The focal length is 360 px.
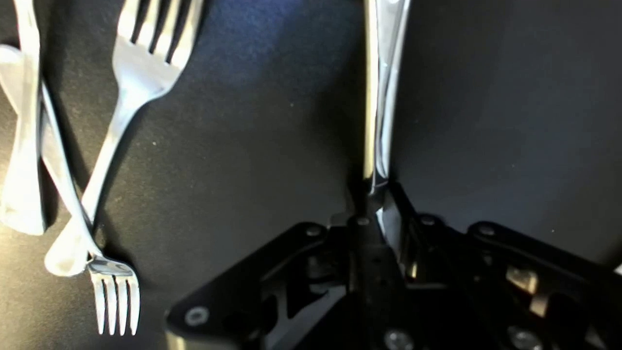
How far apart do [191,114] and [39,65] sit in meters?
0.056

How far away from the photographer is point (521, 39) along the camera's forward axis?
131 mm

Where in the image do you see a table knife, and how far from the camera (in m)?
(389, 43), 0.130 m

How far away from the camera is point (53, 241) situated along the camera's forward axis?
19.5 centimetres

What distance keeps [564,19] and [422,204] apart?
9.4cm

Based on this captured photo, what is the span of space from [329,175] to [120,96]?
94 millimetres

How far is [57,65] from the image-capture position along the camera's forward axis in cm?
13.6

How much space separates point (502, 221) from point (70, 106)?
0.688 feet

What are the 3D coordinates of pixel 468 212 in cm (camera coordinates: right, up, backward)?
(7.9, -1.9, -18.2)

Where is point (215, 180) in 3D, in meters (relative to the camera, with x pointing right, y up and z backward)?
(-0.047, -0.002, -0.170)

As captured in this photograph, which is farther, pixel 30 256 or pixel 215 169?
pixel 30 256

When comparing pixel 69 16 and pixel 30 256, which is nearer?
pixel 69 16

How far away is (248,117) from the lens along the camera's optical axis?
150 mm

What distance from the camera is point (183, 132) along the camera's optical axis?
154 millimetres

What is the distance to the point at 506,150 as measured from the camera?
6.30 inches

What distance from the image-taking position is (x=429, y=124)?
5.98 inches

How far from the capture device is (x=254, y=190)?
174 mm
